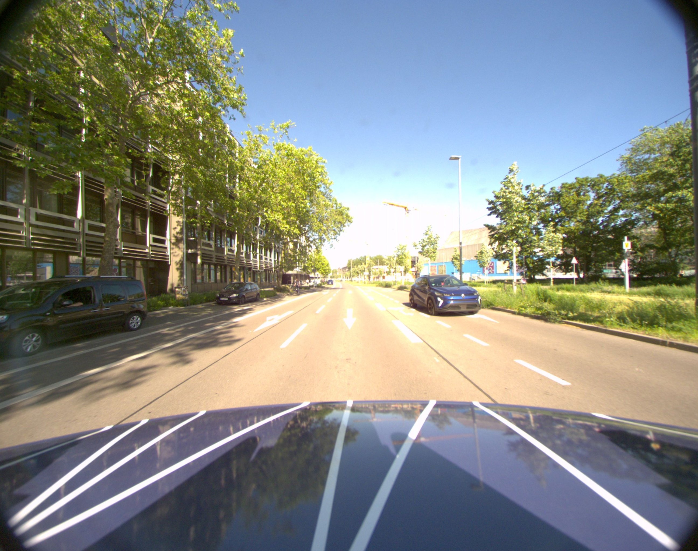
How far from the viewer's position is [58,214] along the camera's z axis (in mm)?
14780

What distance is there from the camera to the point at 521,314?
869cm

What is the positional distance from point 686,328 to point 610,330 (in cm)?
116

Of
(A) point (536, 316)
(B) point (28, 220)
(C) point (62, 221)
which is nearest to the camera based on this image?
(A) point (536, 316)

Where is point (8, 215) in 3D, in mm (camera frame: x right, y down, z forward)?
(-17258, -3149, 12358)

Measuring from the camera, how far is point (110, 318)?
745 cm

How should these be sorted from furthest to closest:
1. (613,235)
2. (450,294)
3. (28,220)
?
(613,235)
(28,220)
(450,294)

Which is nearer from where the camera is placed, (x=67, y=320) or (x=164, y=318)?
(x=67, y=320)

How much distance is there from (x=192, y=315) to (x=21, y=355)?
23.9ft

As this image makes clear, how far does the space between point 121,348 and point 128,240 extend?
17298mm

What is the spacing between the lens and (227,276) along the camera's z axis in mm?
29613

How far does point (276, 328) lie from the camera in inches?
336

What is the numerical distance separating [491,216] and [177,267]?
2477 cm

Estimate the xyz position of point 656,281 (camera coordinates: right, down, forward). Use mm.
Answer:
(35767, 400, 28659)

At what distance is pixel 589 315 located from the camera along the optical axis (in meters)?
7.90

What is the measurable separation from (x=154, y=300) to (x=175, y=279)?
1053 centimetres

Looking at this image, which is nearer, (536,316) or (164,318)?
(536,316)

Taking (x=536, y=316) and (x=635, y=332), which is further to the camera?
(x=536, y=316)

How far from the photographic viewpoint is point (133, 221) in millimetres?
19737

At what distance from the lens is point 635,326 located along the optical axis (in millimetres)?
5673

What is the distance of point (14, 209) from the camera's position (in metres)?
11.8

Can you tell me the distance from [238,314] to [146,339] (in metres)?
4.89

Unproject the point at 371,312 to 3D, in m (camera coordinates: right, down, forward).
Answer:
(1.01, 1.63, 11.74)
